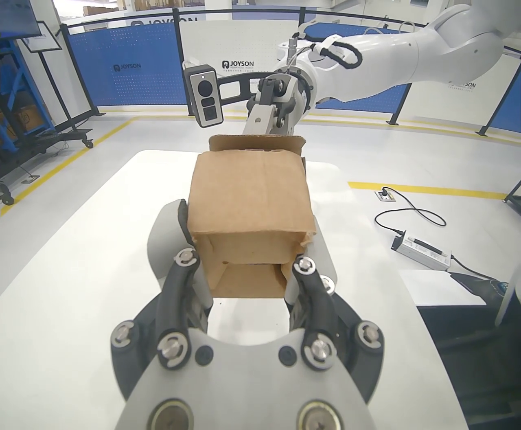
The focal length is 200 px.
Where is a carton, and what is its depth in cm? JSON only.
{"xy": [250, 215], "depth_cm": 10.4}
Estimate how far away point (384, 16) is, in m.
1.956
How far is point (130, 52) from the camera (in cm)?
230.8
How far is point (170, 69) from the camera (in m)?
2.431
